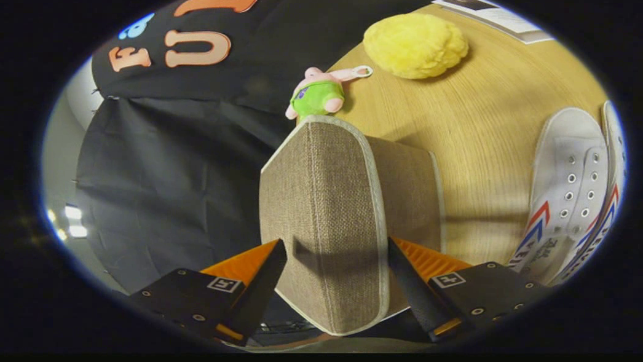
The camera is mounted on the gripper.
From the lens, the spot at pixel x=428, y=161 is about 0.179 meters away.
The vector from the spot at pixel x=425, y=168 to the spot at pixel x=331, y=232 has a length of 0.124 meters.
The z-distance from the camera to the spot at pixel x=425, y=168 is 0.172 meters.
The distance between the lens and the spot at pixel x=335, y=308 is 0.100 meters.
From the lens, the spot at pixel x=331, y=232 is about 0.108 meters away.
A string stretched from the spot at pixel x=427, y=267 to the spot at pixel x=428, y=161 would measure 0.125 meters.
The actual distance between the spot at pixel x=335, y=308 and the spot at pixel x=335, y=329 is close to 0.017 meters.
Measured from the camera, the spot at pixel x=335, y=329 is 0.097 meters away.
